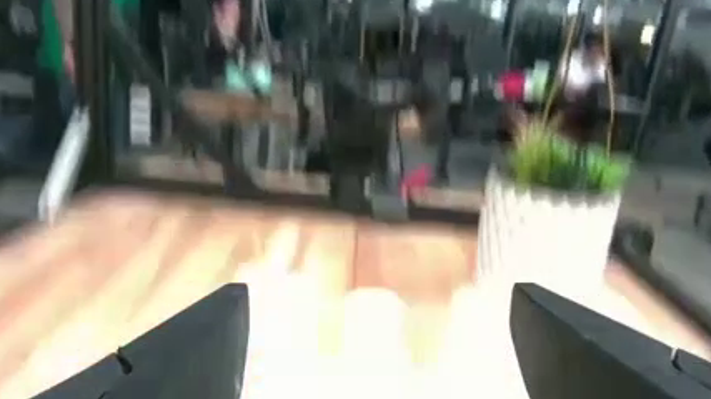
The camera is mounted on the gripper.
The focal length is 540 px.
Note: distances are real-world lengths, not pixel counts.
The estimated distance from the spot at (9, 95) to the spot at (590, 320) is 91.4cm.
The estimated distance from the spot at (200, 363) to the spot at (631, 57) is 464.3cm.
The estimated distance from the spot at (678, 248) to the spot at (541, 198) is 344.4cm.
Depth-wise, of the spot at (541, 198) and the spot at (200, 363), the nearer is the spot at (200, 363).
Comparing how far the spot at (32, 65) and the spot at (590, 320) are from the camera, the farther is the spot at (32, 65).
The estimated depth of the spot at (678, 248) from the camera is 340.4cm.
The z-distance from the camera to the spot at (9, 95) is 79.4cm.
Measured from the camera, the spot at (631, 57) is 409.3cm away.
